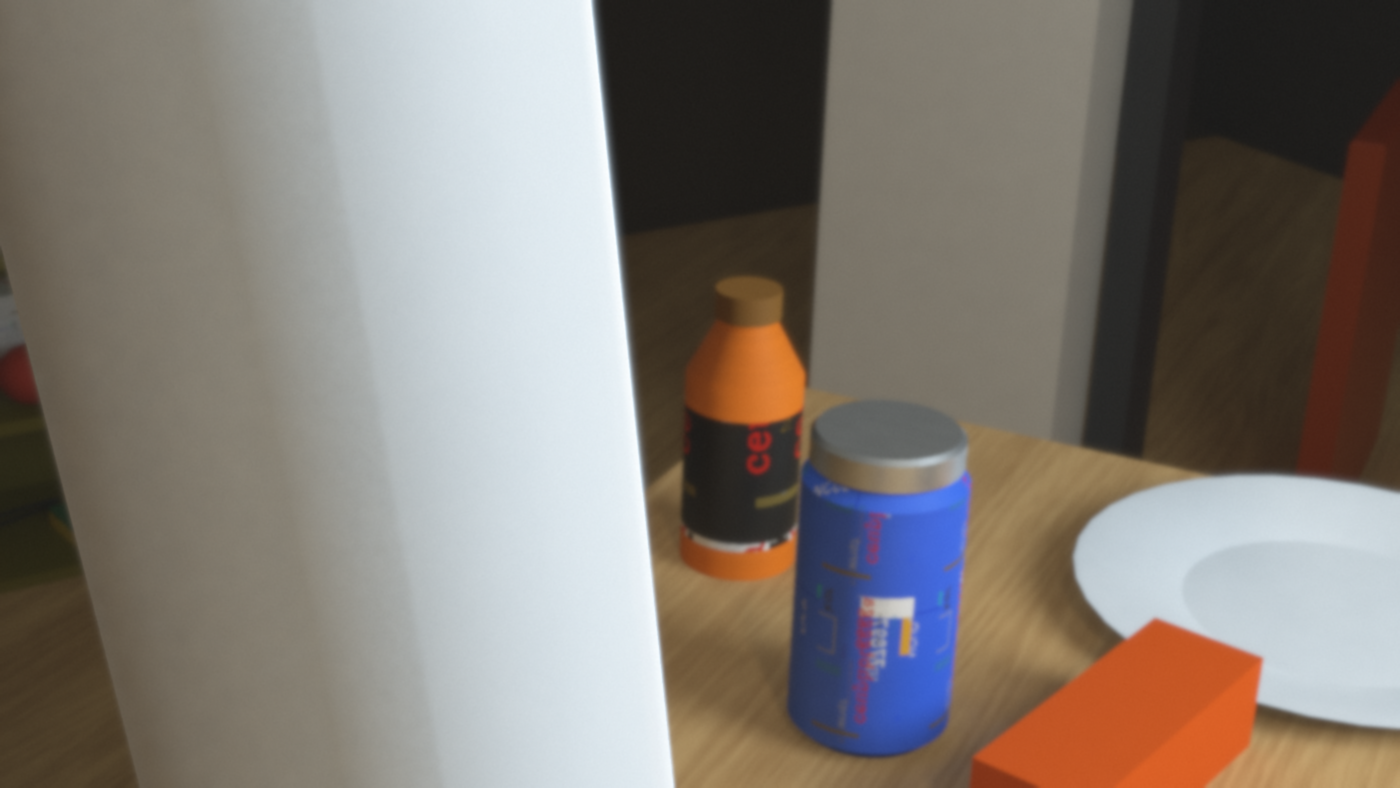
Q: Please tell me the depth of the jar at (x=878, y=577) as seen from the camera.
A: ~0.779 m
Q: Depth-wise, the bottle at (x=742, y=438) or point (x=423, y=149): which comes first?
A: point (x=423, y=149)
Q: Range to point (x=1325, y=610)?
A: ~0.934 m
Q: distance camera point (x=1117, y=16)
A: ~2.458 m
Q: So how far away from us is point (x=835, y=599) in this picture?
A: ~0.789 m
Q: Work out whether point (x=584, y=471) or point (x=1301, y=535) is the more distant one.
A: point (x=1301, y=535)
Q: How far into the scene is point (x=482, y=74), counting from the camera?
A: ~0.235 m
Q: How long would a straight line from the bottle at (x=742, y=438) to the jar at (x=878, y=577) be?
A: ~0.157 m
